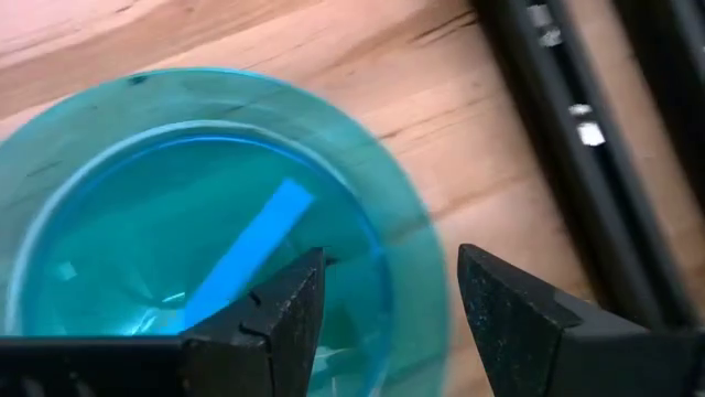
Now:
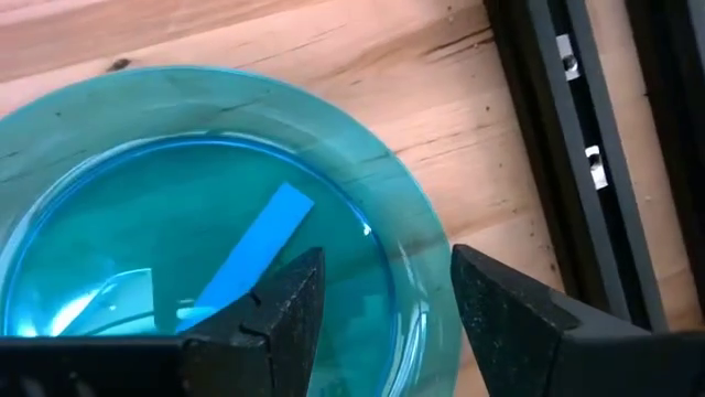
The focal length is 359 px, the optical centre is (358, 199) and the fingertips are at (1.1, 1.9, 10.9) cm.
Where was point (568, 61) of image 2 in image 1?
[546, 28]
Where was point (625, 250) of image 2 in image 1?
[629, 211]
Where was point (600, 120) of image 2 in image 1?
[586, 80]
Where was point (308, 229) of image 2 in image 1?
[307, 221]
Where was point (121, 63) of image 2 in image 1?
[141, 78]
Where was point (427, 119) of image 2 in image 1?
[420, 101]
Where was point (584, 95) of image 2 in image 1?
[567, 59]
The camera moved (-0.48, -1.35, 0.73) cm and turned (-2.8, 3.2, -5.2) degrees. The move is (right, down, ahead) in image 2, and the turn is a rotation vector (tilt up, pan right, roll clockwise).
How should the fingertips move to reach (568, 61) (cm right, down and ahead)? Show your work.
In image 1: (546, 28)
Lens distortion: small
With the camera's turn undone = (546, 28) rotated by (2.8, -3.2, 5.2) degrees = (540, 28)
Shift in y = 28 - 61 = -33 px
Pixels from centre = 28 - 199 = -171 px
Depth = (focal length * move down - pixels from centre * move ahead) / shift = (359 * (-1.35) - (-171) * 0.73) / (-33) = (-484.65 - (-124.83)) / (-33) = -359.82 / (-33) = 10.9 cm
Right of the camera ~ 6.5 cm
Down from the camera ~ -4.3 cm
Offset = (right, down, depth) - fingertips = (6.5, -4.3, 10.9) - (1.1, 1.9, 10.9) = (5.4, -6.2, 0.0) cm
Between the fingers? no
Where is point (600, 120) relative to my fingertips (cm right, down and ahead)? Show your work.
In image 1: (586, 80)
Lens distortion: small
With the camera's turn undone = (586, 80) rotated by (2.8, -3.2, 5.2) degrees = (572, 85)
Shift in y = 85 - 120 = -35 px
Pixels from centre = 85 - 199 = -114 px
Depth = (focal length * move down - pixels from centre * move ahead) / shift = (359 * (-1.35) - (-114) * 0.73) / (-35) = (-484.65 - (-83.22)) / (-35) = -401.43 / (-35) = 11.5 cm
Right of the camera ~ 7.9 cm
Down from the camera ~ -2.6 cm
Offset = (right, down, depth) - fingertips = (7.9, -2.6, 11.5) - (1.1, 1.9, 10.9) = (6.8, -4.5, 0.6) cm
Between the fingers? no
